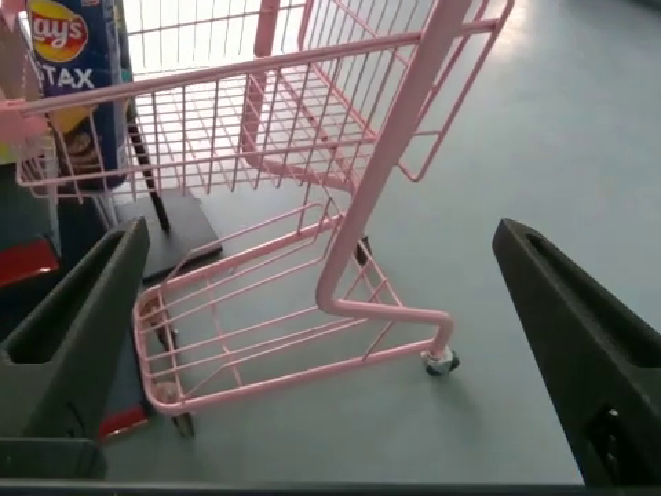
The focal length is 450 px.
- How far does the navy can at pixel <81, 84> lie from the point of view of this shot? Tell me briefly.
- About 36.0 centimetres from the camera.
- What's the depth to the spot at <657, 93>? Tell me briefly.
- About 195.7 centimetres.
- which is deeper the spot at <296, 418> or the spot at <91, 22>
Tell me briefly.
- The spot at <296, 418>, by depth.
- What is the Euclidean distance between the spot at <219, 247> and the spot at <221, 331>? Answer in a sentence.
- The distance is about 27.5 centimetres.
- Guess how far the spot at <216, 309> is from the lens. Tell me briefly.
- 109.6 centimetres from the camera.
- How far does the camera sit from the spot at <588, 247>? Answer in a sentence.
- The camera is 137.2 centimetres from the spot at <588, 247>.
- How far are the spot at <91, 22> and the navy can at pixel <81, 84> from each other? Tell me briefly.
- 5.3 centimetres or so.
- Which one is deeper in the image, the spot at <221, 331> or the spot at <219, 247>? Tell me briefly.
- The spot at <219, 247>, by depth.
